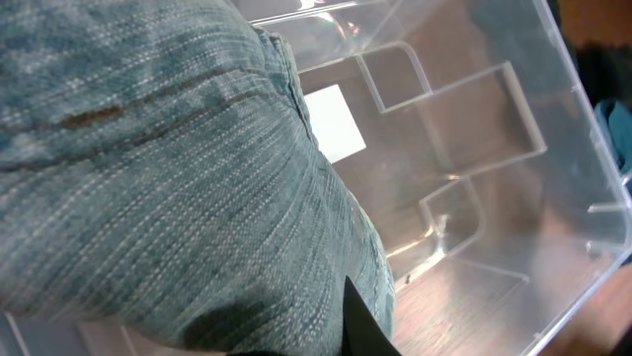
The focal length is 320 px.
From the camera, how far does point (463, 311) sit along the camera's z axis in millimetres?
355

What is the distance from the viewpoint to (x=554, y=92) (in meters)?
0.284

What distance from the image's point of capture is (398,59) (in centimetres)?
37.5

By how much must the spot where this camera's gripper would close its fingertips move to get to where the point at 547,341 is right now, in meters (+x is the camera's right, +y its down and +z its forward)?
(0.168, 0.085, 0.136)

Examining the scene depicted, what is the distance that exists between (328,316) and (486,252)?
37.2 cm

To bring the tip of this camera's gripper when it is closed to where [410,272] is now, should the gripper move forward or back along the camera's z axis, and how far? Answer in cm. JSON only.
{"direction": "forward", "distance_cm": 24.1}

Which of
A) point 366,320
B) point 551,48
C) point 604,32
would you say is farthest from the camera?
point 604,32

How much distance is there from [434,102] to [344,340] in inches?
14.72

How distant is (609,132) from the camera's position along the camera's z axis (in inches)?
15.52

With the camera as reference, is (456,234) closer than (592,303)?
Yes

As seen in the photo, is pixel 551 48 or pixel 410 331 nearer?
pixel 551 48

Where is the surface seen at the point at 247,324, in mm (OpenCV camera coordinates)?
(-14, 30, 65)

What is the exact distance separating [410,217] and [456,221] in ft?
0.220

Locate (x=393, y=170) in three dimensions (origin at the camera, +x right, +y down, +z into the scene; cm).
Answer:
(8.1, -0.9, 34.7)

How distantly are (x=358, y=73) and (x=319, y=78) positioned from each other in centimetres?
4.9

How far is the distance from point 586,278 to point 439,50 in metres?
0.291

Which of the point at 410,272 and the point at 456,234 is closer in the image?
the point at 410,272

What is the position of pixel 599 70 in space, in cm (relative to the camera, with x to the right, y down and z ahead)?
(42.9, -16.5, 48.3)

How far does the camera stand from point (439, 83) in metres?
0.396

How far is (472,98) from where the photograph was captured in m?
0.415

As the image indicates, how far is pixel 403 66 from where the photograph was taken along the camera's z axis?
1.234 feet

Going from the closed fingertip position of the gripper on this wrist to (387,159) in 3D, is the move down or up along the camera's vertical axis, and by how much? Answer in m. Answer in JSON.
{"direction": "up", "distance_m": 0.055}

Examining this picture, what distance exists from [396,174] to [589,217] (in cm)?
18.7

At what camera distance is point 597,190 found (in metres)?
0.293

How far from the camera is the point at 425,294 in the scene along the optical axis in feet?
1.114

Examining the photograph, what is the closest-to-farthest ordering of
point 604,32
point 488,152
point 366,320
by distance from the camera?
point 366,320
point 488,152
point 604,32

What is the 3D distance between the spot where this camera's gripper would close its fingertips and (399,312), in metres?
0.263
